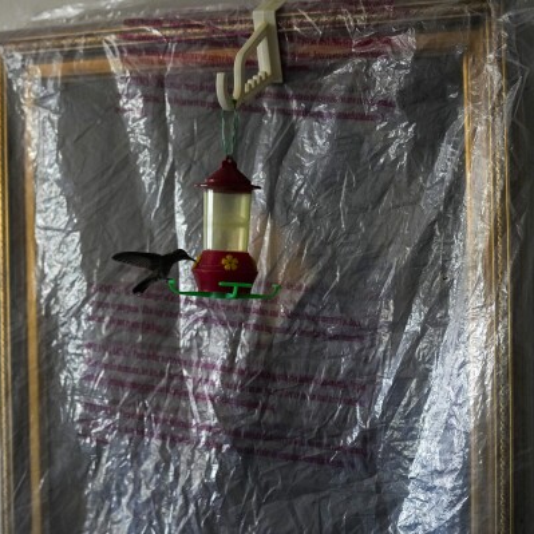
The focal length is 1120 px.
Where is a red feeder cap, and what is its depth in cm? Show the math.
Location: (228, 180)
Edges: (198, 184), (260, 188)
Apparent size = sqrt((260 - 198)^2 + (188 - 184)^2) = 62 px
Real size ≈ 7.4 cm
Depth = focal length * real size / apparent size = 1120 * 7.4 / 62 = 133.7 cm
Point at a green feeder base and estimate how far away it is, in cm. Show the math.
Location: (229, 293)
Edges: (170, 288), (277, 293)
Apparent size = sqrt((277 - 170)^2 + (293 - 288)^2) = 107 px
Real size ≈ 12.7 cm
Depth = focal length * real size / apparent size = 1120 * 12.7 / 107 = 132.9 cm
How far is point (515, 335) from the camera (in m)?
1.351
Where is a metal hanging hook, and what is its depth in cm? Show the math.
Location: (230, 133)
Edges: (228, 155), (232, 110)
Apparent size = sqrt((232 - 228)^2 + (155 - 110)^2) = 45 px
Real size ≈ 5.9 cm
Depth = focal length * real size / apparent size = 1120 * 5.9 / 45 = 146.8 cm
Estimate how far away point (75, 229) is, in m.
1.515
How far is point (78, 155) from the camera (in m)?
1.512
